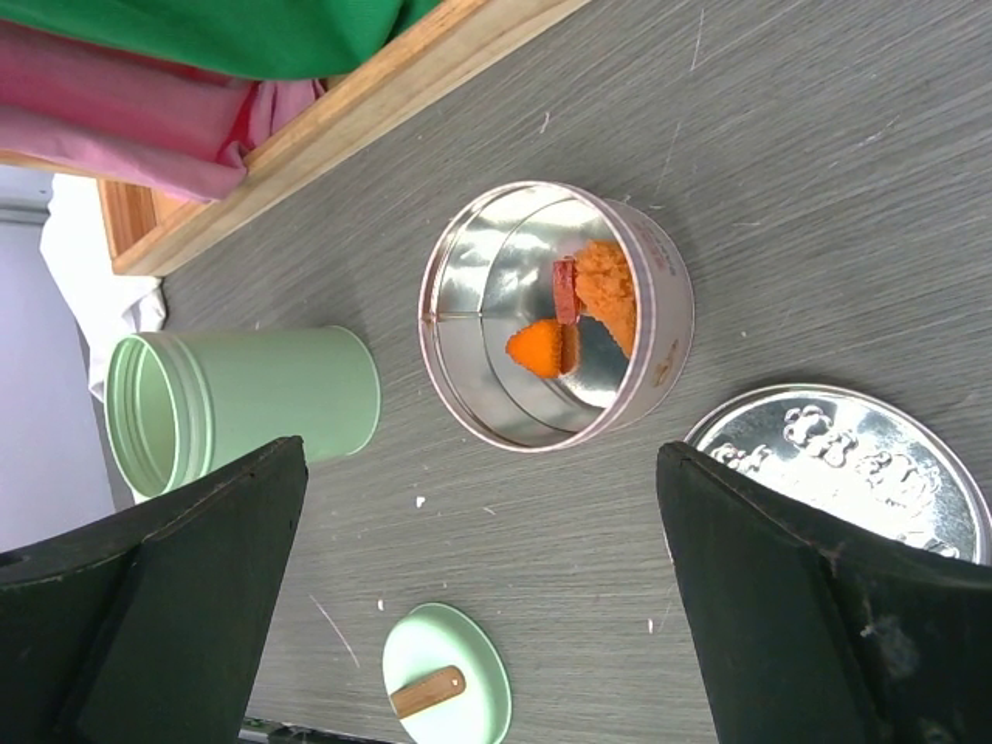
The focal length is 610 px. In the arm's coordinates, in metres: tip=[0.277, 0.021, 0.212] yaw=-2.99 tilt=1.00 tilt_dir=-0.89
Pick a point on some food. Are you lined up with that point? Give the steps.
Food: at (605, 279)
Spot straight below the gripper: (726, 394)
Offset right in the image ~ -0.045 m
Offset up in the image ~ 0.056 m
Image right, in the arm's axes = (cos(yaw), sin(yaw)) = (cos(-2.99), sin(-2.99)) = (-0.989, -0.151)
Image up, in the arm's axes = (-sin(yaw), cos(yaw)) = (0.151, -0.989)
Move = offset right * image right + offset up * image up = -0.045 * (-0.989, -0.151) + 0.056 * (0.151, -0.989) = (0.053, -0.049) m
Goal = tip + move = (0.277, 0.021) + (0.053, -0.049) = (0.330, -0.028) m
Distance to move = sqrt(0.053**2 + (-0.049)**2) = 0.072 m
Lined up (within 0.02 m)? 0.072 >= 0.02, so no
